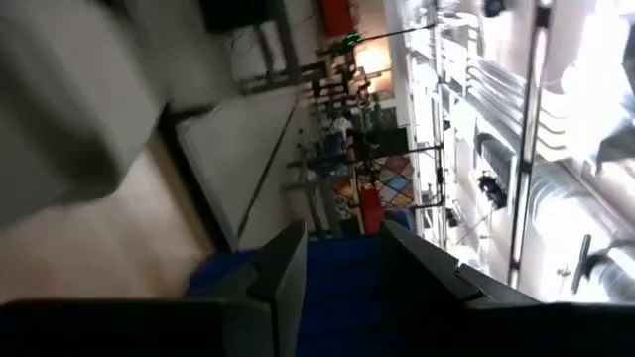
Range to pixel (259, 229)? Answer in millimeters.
2702
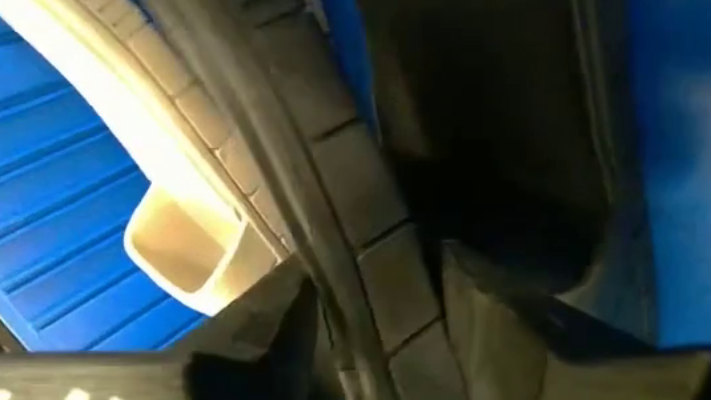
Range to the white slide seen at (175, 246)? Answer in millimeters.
219
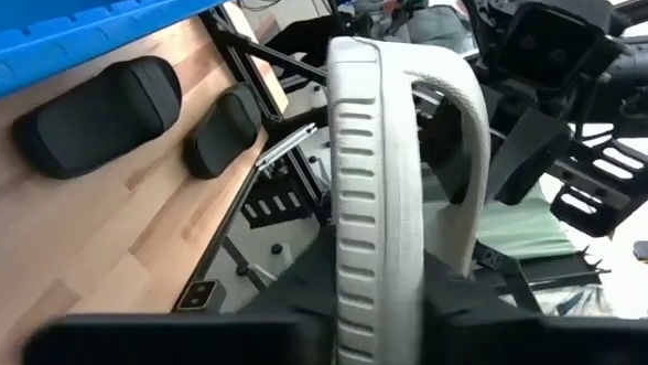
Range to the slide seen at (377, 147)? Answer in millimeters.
79
